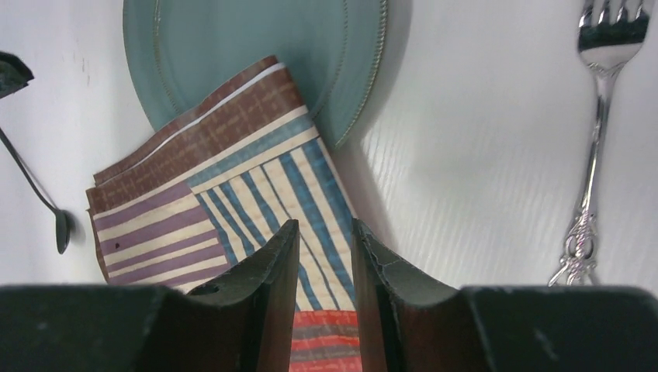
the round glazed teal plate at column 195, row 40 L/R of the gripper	left
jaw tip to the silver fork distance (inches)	6.7
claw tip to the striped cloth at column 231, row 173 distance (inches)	4.8
